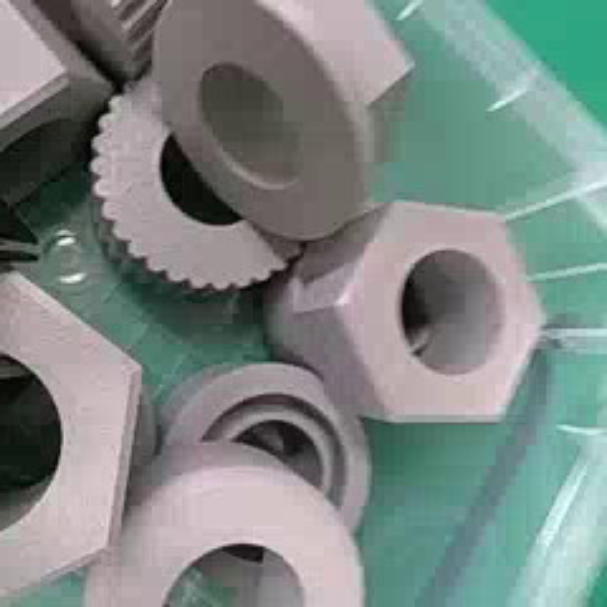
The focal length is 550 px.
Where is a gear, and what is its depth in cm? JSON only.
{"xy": [196, 246], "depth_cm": 23.9}
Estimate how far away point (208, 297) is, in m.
0.293
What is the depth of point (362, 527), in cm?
25.4
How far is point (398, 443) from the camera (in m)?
0.270
